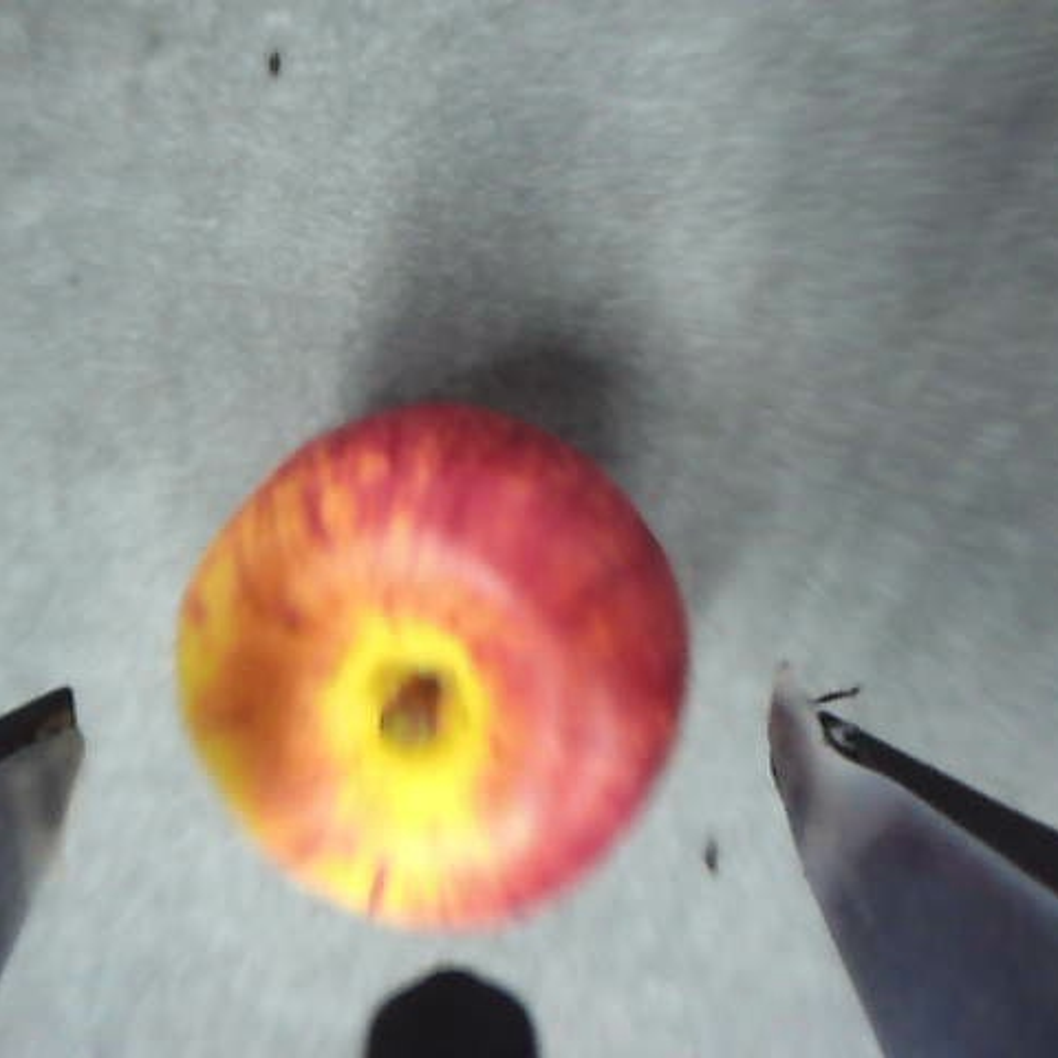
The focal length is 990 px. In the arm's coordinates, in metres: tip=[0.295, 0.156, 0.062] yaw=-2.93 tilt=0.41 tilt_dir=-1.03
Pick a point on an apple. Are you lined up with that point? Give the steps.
Apple: pixel (430, 664)
Where the gripper would land: (435, 717)
Offset right in the image ≈ 0.000 m
Offset up in the image ≈ 0.007 m
Image right, in the arm's axes = (cos(yaw), sin(yaw)) = (cos(-2.93), sin(-2.93)) = (-0.978, -0.210)
Image up, in the arm's axes = (-sin(yaw), cos(yaw)) = (0.210, -0.978)
Move = offset right × image right + offset up × image up = 0.000 × (-0.978, -0.210) + 0.007 × (0.210, -0.978) = (0.001, -0.007) m
Target = tip + move = (0.295, 0.156) + (0.001, -0.007) = (0.296, 0.149) m
Distance to move = √(0.001² + (-0.007)²) = 0.007 m
Lined up (within 0.02 m)? 0.007 < 0.02, so yes
